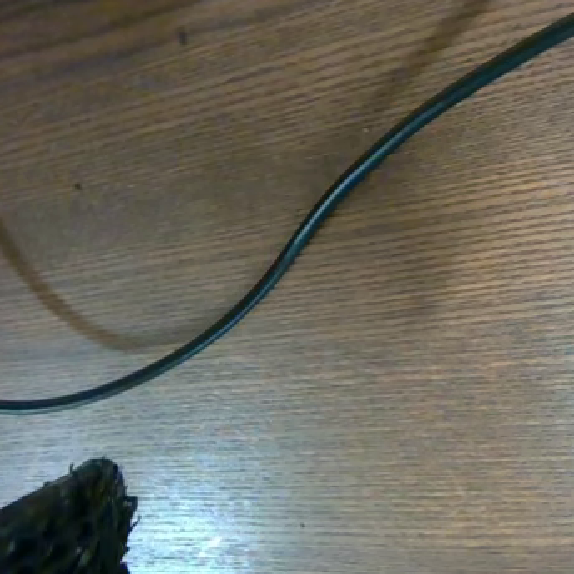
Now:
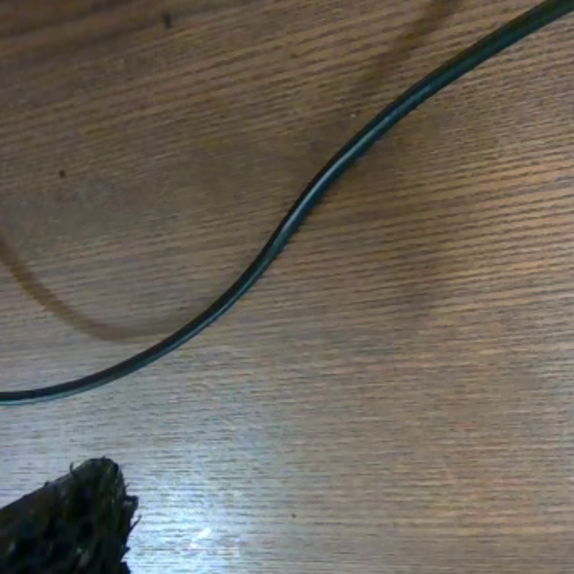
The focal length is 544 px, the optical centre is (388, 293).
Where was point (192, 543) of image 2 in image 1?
[202, 552]
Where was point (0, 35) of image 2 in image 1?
[19, 51]
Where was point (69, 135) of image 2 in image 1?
[84, 149]
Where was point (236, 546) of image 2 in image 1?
[245, 555]
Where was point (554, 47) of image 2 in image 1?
[564, 64]
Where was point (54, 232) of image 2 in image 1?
[69, 244]
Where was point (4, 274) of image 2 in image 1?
[19, 284]
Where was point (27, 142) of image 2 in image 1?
[43, 155]
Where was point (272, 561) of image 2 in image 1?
[281, 571]
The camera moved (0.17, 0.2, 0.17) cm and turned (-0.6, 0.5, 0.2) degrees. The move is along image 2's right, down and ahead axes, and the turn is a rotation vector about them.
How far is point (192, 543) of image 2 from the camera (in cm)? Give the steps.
In image 1: (202, 552)
Lens distortion: small
Corrected for the turn = (202, 552) rotated by (0.6, -0.5, -0.2) degrees = (199, 546)
Parallax in x = 199 - 192 = 7 px, too small to triangulate
Estimated depth: about 20.6 cm
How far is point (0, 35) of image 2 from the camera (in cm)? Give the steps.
In image 1: (19, 51)
Lens distortion: small
Corrected for the turn = (19, 51) rotated by (0.6, -0.5, -0.2) degrees = (9, 44)
Parallax in x = 9 - 0 = 9 px, too small to triangulate
Estimated depth: about 17.9 cm
